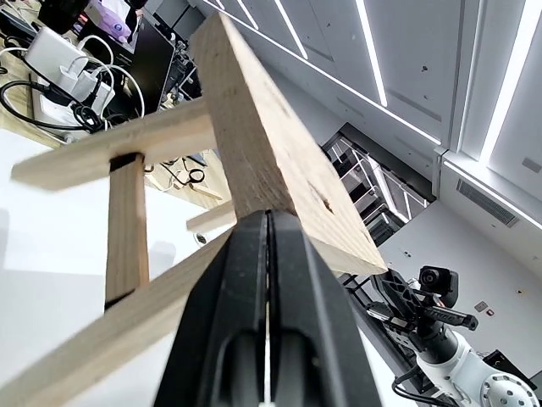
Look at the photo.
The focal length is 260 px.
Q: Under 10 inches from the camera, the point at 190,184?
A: Nope.
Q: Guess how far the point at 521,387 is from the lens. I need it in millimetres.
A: It's about 275 millimetres away.
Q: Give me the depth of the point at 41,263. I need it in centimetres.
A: I'd estimate 25.7 centimetres.
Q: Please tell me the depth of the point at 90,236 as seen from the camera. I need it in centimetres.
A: That's 32.6 centimetres.
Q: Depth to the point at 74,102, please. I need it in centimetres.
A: About 47.1 centimetres.
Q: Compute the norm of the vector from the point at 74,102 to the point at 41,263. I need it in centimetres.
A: roughly 35.5 centimetres
